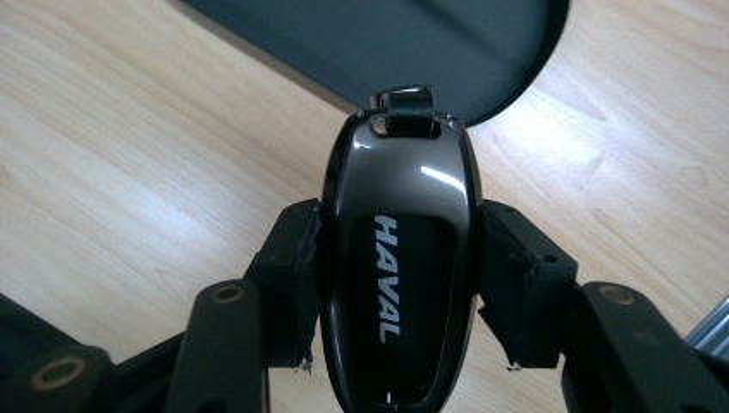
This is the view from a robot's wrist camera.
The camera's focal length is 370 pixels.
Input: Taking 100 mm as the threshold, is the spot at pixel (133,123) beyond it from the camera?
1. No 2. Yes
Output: 2
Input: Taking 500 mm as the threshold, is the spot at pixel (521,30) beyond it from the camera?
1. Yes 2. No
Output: 2
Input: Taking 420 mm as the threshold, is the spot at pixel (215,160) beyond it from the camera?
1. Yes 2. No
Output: 2
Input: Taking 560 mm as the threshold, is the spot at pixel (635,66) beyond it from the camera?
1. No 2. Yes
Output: 1
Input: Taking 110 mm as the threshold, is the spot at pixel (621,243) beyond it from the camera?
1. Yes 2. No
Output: 1
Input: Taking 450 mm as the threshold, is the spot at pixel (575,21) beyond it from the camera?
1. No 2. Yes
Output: 1
